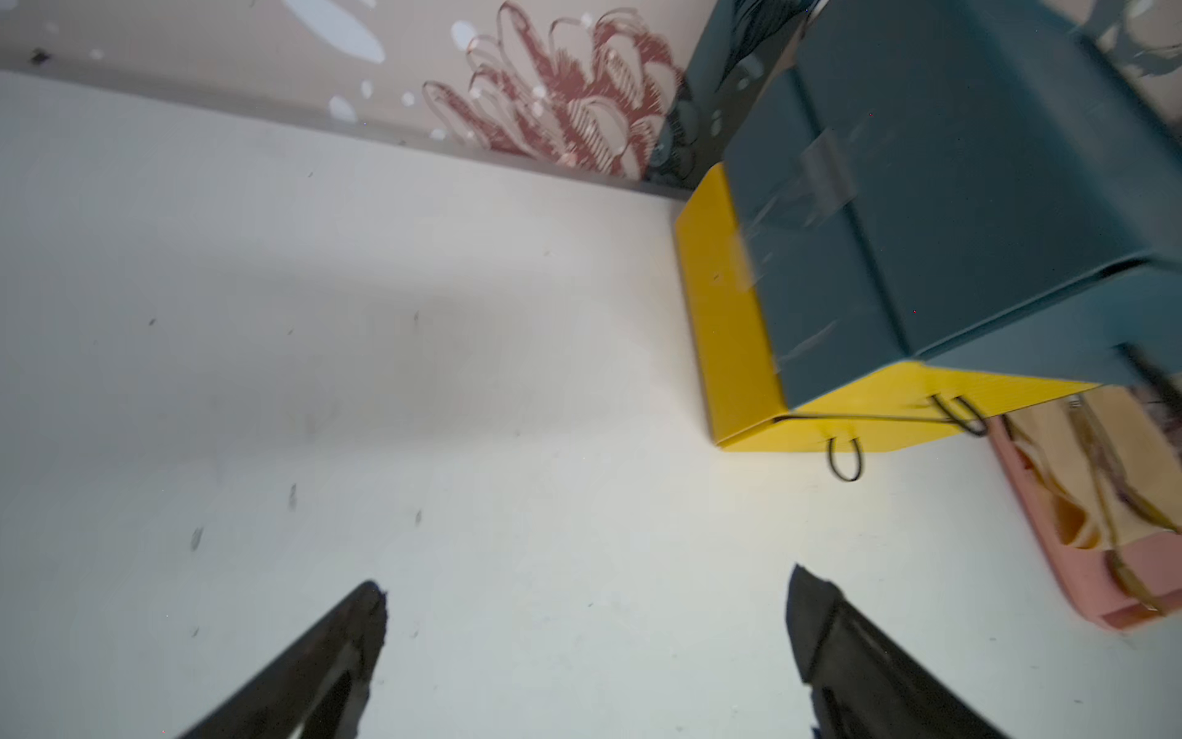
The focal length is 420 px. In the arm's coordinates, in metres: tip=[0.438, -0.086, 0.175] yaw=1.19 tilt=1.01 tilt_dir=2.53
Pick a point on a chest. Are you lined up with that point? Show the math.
Chest: at (960, 191)
Going straight down, the gripper lands at: (488, 599)
Offset right in the picture ≈ 0.150 m
Offset up in the picture ≈ 0.137 m
Picture right, in the arm's axes = (cos(yaw), sin(yaw)) = (cos(1.19), sin(1.19)) = (0.372, 0.928)
Picture up, in the arm's axes = (-sin(yaw), cos(yaw)) = (-0.928, 0.372)
Move = offset right × picture right + offset up × picture up = 0.150 × (0.372, 0.928) + 0.137 × (-0.928, 0.372) = (-0.071, 0.190) m
Goal = tip + move = (0.438, -0.086) + (-0.071, 0.190) = (0.367, 0.104) m
Length of the move = √((-0.071)² + 0.190²) = 0.203 m
Lined up (within 0.02 m)? 0.203 ≥ 0.02, so no
